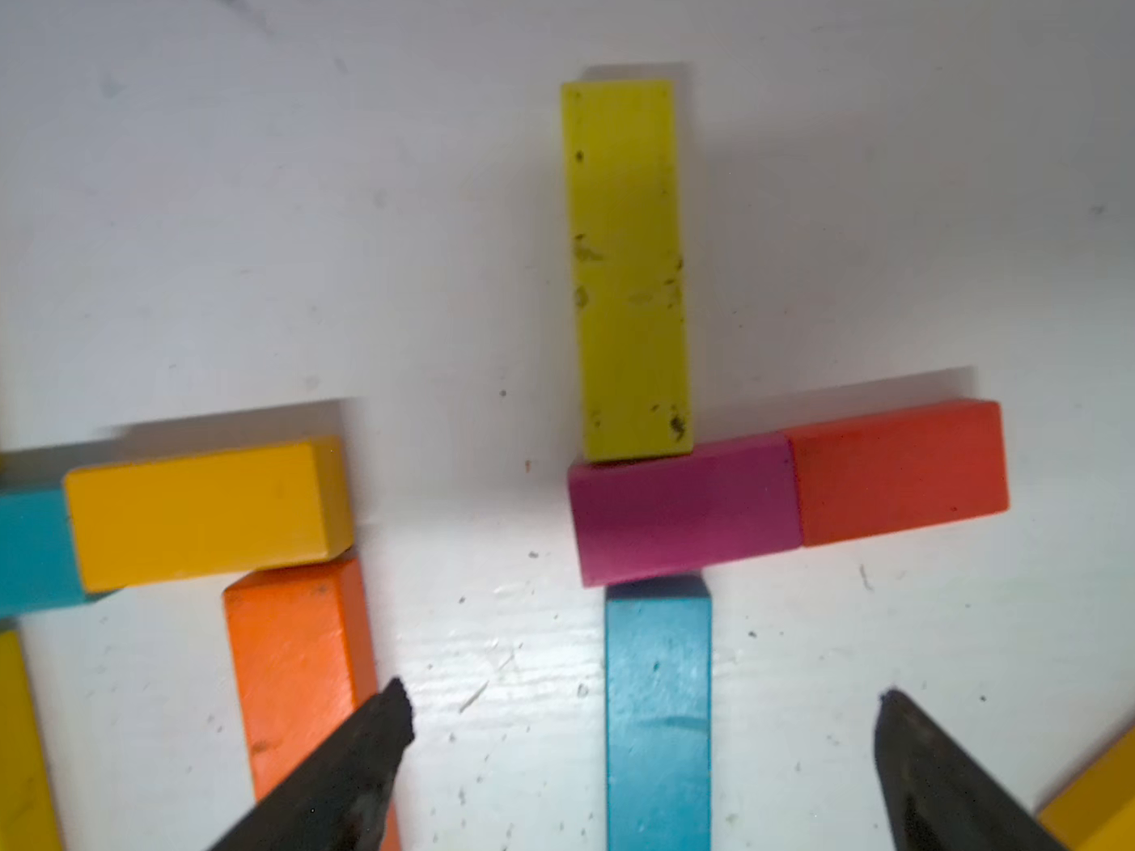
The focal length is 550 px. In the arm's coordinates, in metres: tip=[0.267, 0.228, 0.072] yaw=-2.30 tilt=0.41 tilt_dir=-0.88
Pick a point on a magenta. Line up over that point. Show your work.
Magenta: pixel (683, 515)
Spot straight below the gripper: (616, 606)
Error right in the picture ≈ 0.018 m
Error up in the picture ≈ 0.022 m
Picture right, in the arm's axes = (cos(yaw), sin(yaw)) = (cos(-2.30), sin(-2.30)) = (-0.666, -0.746)
Picture up, in the arm's axes = (-sin(yaw), cos(yaw)) = (0.746, -0.666)
Move = error right · picture right + error up · picture up = 0.018 · (-0.666, -0.746) + 0.022 · (0.746, -0.666) = (0.004, -0.028) m
Goal = tip + move = (0.267, 0.228) + (0.004, -0.028) = (0.271, 0.200) m
Length of the move = √(0.004² + (-0.028)²) = 0.028 m
Lined up before the move (within 0.02 m)? 0.028 ≥ 0.02, so no
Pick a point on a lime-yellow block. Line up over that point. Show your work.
Lime-yellow block: pixel (631, 267)
Spot straight below the gripper: (616, 606)
Error right in the picture ≈ 0.003 m
Error up in the picture ≈ 0.082 m
Picture right, in the arm's axes = (cos(yaw), sin(yaw)) = (cos(-2.30), sin(-2.30)) = (-0.666, -0.746)
Picture up, in the arm's axes = (-sin(yaw), cos(yaw)) = (0.746, -0.666)
Move = error right · picture right + error up · picture up = 0.003 · (-0.666, -0.746) + 0.082 · (0.746, -0.666) = (0.059, -0.057) m
Goal = tip + move = (0.267, 0.228) + (0.059, -0.057) = (0.326, 0.171) m
Length of the move = √(0.059² + (-0.057)²) = 0.082 m
Lined up before the move (within 0.02 m)? 0.082 ≥ 0.02, so no
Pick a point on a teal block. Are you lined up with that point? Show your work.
Teal block: pixel (658, 810)
Spot straight below the gripper: (616, 606)
Error right in the picture ≈ 0.011 m
Error up in the picture ≈ -0.054 m
Picture right, in the arm's axes = (cos(yaw), sin(yaw)) = (cos(-2.30), sin(-2.30)) = (-0.666, -0.746)
Picture up, in the arm's axes = (-sin(yaw), cos(yaw)) = (0.746, -0.666)
Move = error right · picture right + error up · picture up = 0.011 · (-0.666, -0.746) + (-0.054) · (0.746, -0.666) = (-0.048, 0.028) m
Goal = tip + move = (0.267, 0.228) + (-0.048, 0.028) = (0.219, 0.256) m
Length of the move = √((-0.048)² + 0.028²) = 0.056 m
Lined up (within 0.02 m)? 0.056 ≥ 0.02, so no
